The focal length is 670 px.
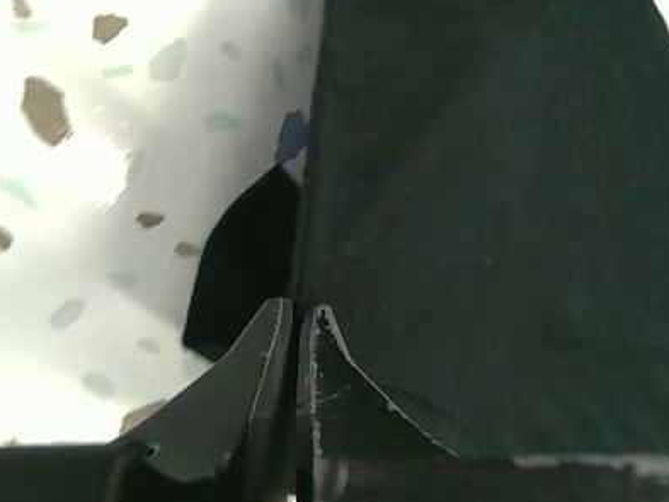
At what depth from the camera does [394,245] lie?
9.88 inches

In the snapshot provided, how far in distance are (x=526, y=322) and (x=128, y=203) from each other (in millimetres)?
178

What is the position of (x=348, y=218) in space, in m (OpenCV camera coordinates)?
(0.005, -0.012, 0.238)

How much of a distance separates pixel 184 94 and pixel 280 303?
107 mm

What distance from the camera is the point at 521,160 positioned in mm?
286

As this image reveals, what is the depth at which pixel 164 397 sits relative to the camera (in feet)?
0.743

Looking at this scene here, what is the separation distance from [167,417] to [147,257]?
0.140 metres

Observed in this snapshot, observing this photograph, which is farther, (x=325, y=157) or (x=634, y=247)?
(x=634, y=247)

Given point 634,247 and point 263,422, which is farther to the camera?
point 634,247

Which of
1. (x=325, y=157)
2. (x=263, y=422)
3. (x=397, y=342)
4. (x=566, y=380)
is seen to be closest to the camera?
(x=263, y=422)

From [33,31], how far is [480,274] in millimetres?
188

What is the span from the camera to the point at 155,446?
0.074m

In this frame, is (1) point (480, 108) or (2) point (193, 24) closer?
(2) point (193, 24)

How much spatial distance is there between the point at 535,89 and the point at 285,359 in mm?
220

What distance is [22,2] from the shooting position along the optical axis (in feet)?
0.624

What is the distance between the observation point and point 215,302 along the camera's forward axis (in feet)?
0.763

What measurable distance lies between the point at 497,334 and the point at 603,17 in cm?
15.9

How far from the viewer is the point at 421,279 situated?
0.260 metres

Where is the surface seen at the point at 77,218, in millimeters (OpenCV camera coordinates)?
(-80, -10, 206)

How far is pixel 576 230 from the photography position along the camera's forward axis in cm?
30.9

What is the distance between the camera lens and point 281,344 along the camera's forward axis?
0.381 ft

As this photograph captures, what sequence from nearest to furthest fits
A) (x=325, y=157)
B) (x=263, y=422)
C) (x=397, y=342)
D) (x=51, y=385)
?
(x=263, y=422) → (x=51, y=385) → (x=325, y=157) → (x=397, y=342)

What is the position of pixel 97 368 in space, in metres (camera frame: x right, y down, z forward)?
(-0.076, 0.037, 0.214)
